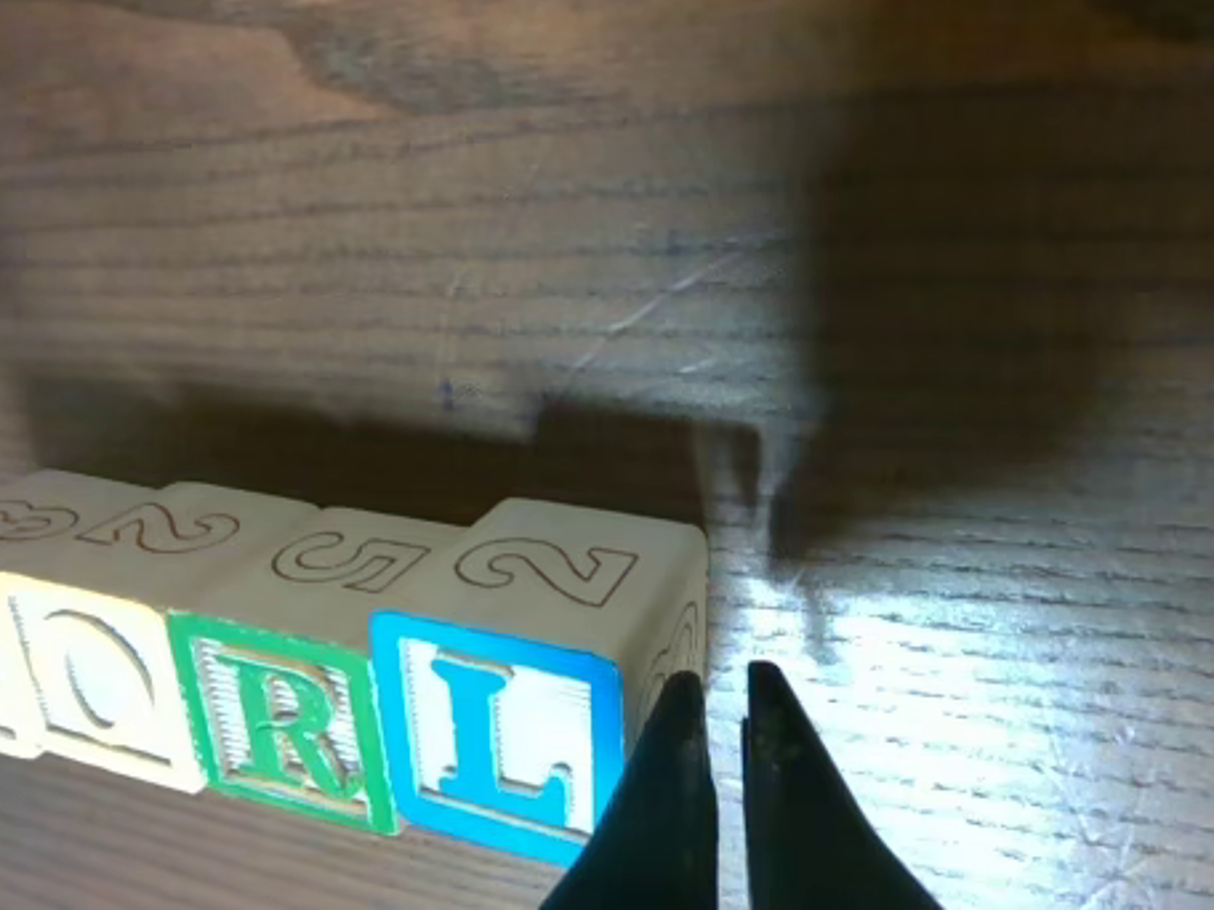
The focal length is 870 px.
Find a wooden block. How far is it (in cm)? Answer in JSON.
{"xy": [528, 655], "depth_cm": 8.9}
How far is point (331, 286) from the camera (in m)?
0.117
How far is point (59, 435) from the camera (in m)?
0.142
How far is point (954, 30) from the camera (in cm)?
8.5
